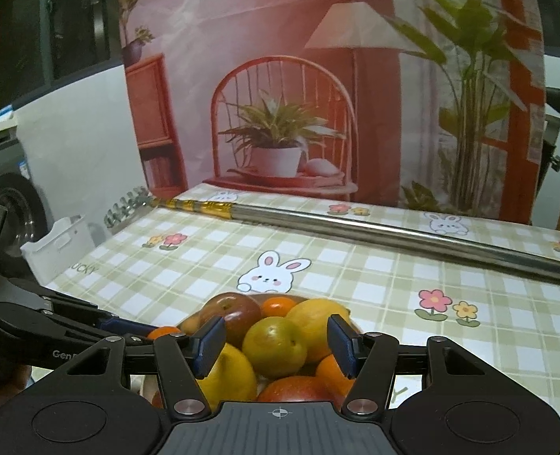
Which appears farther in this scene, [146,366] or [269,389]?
[269,389]

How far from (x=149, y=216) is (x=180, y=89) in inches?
16.98

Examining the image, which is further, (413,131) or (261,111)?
(261,111)

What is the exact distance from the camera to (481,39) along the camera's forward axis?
452mm

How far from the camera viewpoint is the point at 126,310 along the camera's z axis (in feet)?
1.09

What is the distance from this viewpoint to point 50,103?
40.91 inches

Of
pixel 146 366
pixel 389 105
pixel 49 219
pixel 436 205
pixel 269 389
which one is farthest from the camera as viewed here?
pixel 49 219

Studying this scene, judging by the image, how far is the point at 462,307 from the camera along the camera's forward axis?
0.28 meters

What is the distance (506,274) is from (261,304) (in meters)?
0.33

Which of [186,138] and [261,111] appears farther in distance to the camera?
[186,138]

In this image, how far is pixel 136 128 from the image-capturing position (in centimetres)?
89.8

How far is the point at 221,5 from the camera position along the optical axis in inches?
24.65

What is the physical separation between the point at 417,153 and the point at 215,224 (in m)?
0.50

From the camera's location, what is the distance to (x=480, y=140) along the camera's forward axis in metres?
0.56

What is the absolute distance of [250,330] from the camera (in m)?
0.20

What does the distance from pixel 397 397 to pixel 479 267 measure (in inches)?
9.56

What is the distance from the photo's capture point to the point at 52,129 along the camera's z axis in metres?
1.10

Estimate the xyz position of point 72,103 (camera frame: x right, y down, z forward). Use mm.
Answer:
(-1014, -640, 1091)

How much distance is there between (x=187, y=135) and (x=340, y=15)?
56.4cm

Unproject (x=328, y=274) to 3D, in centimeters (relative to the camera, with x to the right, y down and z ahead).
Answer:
(6.1, 5.9, 36.7)

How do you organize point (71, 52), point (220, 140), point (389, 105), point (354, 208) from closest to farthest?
1. point (354, 208)
2. point (389, 105)
3. point (220, 140)
4. point (71, 52)

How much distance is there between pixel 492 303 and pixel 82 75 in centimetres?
168.5

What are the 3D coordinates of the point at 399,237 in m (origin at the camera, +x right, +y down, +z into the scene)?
(0.168, 0.012, 0.390)
